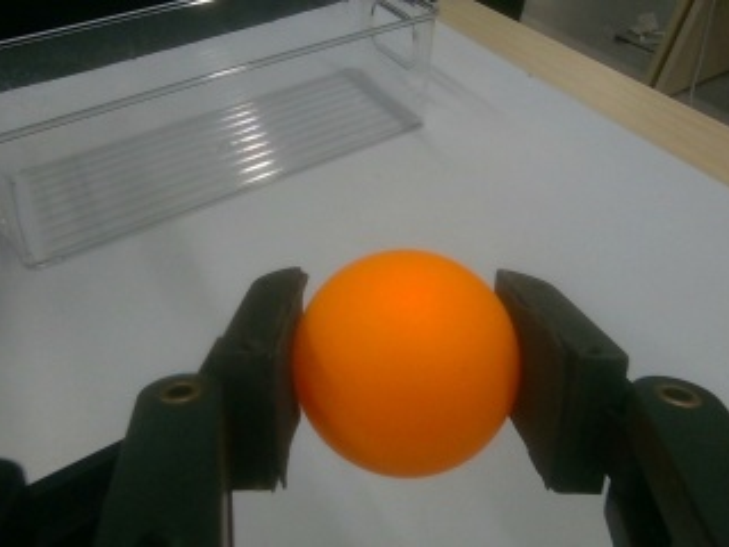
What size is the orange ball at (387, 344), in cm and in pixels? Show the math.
Actual size ≈ 3.6 cm
Edge pixels: (326, 283), (486, 443)
Size in pixels = sqrt((486 - 326)^2 + (443 - 283)^2) = 226 px
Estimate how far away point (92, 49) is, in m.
0.28
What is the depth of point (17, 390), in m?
0.21
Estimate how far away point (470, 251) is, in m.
0.26
